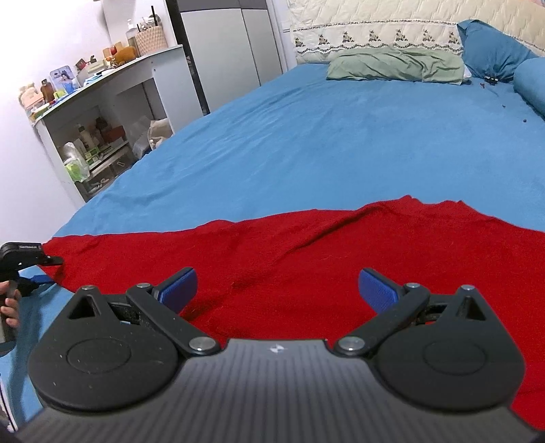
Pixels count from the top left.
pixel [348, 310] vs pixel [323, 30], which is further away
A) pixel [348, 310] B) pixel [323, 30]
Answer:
B) pixel [323, 30]
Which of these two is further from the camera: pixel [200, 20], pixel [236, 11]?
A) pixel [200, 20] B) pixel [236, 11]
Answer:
B) pixel [236, 11]
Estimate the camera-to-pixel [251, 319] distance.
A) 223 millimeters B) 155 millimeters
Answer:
A) 223 millimeters
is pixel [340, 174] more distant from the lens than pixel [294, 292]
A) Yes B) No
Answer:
A) Yes
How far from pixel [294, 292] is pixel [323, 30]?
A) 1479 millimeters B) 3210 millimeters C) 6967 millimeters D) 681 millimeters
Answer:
A) 1479 millimeters
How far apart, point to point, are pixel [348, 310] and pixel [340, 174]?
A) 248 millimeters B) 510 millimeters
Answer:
A) 248 millimeters
